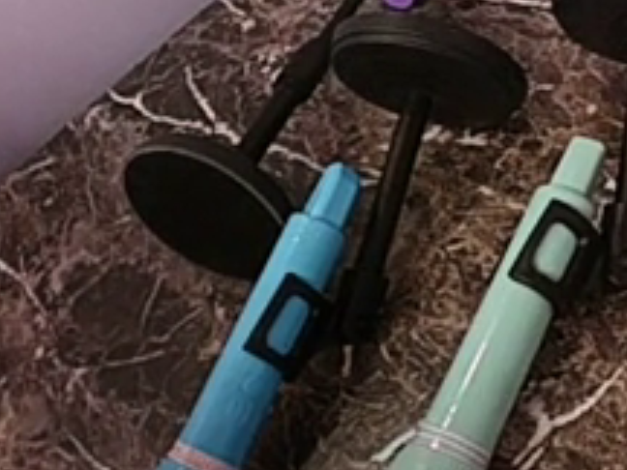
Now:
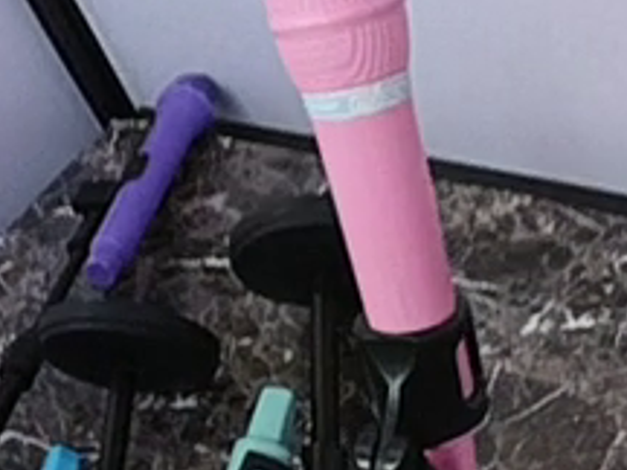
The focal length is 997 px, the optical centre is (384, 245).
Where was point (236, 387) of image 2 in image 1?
[531, 133]
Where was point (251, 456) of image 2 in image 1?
[554, 206]
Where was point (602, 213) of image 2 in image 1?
out of view
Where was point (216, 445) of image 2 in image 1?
[502, 189]
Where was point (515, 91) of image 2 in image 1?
out of view
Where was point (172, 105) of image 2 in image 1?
out of view
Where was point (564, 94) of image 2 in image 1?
out of view
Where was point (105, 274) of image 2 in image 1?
out of view
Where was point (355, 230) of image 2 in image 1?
out of view
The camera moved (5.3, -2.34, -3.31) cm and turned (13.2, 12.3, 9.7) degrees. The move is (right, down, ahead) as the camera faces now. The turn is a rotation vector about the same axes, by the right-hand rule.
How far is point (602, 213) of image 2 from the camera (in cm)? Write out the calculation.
Same point in image 1: out of view, so can't triangulate
Depth ≈ 62.4 cm
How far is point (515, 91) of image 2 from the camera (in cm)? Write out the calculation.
Same point in image 1: out of view, so can't triangulate
Depth ≈ 64.0 cm
